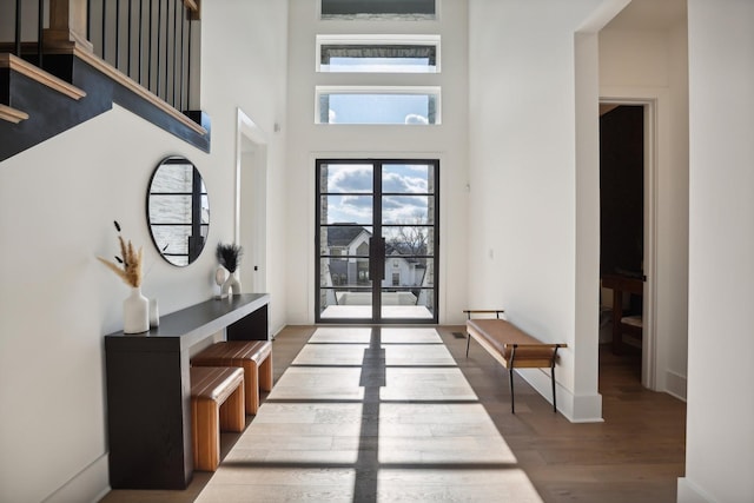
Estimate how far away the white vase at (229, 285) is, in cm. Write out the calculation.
Edge pixels: (234, 272), (234, 295)
Physical size ≈ 19.8 cm
Size in pixels = 295 - 272 = 23 px
Focal length ≈ 400 px
Depth = focal length * physical size / size in pixels = 400 * 19.8 / 23 = 344.3 cm
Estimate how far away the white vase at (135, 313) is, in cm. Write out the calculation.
Edge pixels: (136, 287), (136, 333)
Physical size ≈ 22.9 cm
Size in pixels = 333 - 287 = 46 px
Depth = focal length * physical size / size in pixels = 400 * 22.9 / 46 = 199.1 cm
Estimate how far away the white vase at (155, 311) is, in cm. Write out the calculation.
Edge pixels: (154, 298), (154, 328)
Physical size ≈ 15.8 cm
Size in pixels = 328 - 298 = 30 px
Depth = focal length * physical size / size in pixels = 400 * 15.8 / 30 = 210.7 cm
